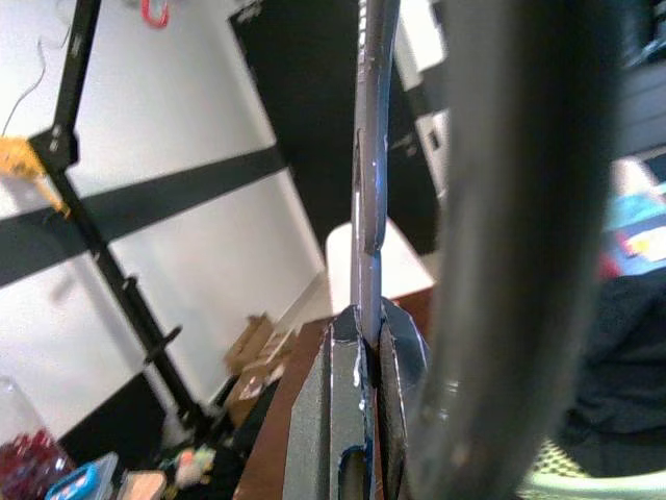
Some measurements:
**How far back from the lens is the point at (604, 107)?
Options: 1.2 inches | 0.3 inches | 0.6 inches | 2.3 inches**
2.3 inches

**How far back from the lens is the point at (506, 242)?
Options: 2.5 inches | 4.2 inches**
2.5 inches

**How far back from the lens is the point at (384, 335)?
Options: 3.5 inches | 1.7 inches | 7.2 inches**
3.5 inches

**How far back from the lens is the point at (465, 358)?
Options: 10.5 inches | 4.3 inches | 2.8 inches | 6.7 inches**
2.8 inches

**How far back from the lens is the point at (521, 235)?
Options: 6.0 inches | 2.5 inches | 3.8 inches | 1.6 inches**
2.5 inches

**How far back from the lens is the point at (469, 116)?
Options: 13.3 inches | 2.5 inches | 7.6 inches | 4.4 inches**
2.5 inches

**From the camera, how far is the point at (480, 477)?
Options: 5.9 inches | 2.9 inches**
2.9 inches

